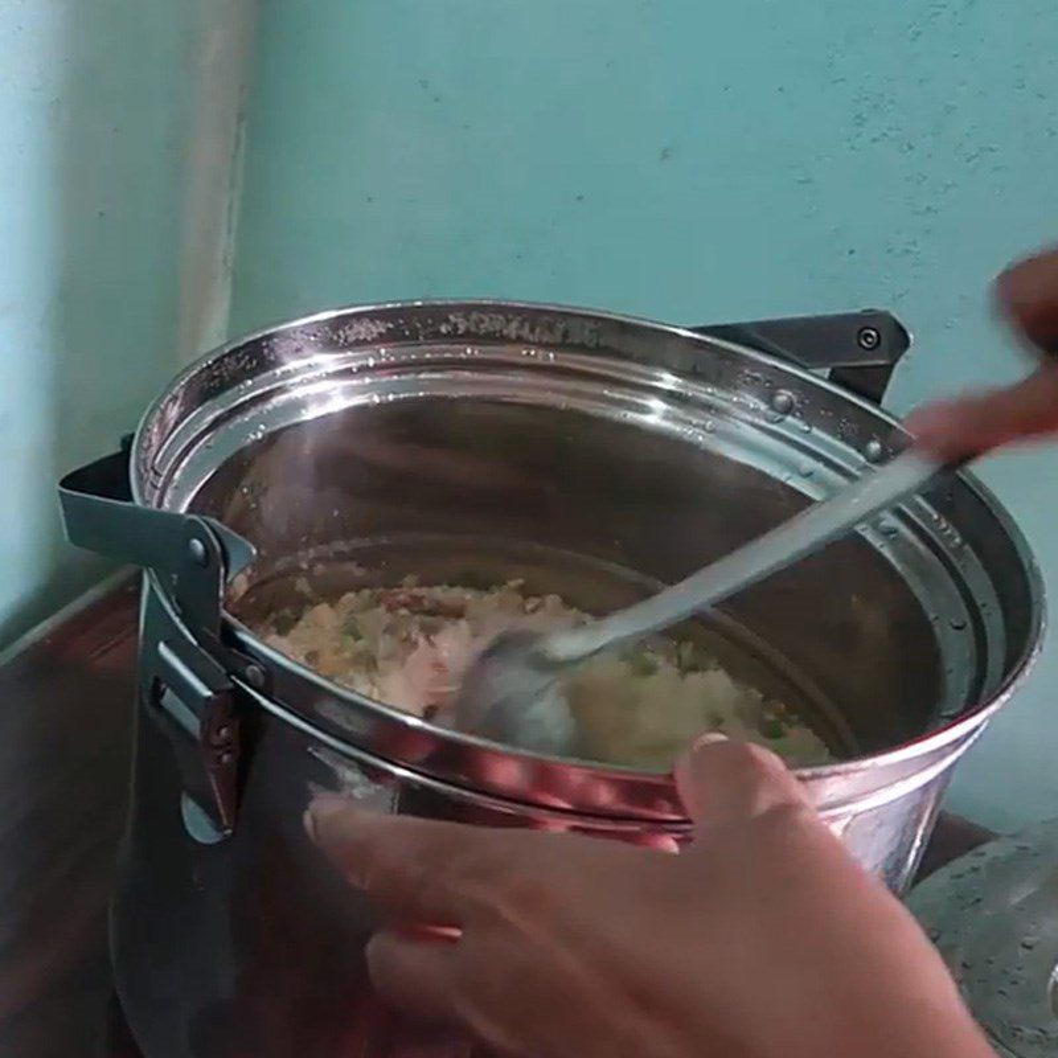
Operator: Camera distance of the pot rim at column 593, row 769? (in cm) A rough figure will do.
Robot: Around 48 centimeters.
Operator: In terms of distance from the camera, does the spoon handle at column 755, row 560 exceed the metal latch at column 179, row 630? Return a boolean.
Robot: True
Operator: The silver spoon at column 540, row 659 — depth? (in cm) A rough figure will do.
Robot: It's roughly 61 centimeters from the lens.
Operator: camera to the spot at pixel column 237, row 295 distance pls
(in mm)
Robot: Close to 753 millimeters.
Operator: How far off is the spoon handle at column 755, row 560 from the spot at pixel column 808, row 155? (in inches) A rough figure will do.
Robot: Around 5 inches, point to point.
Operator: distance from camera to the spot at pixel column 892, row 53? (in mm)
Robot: 634 millimeters.
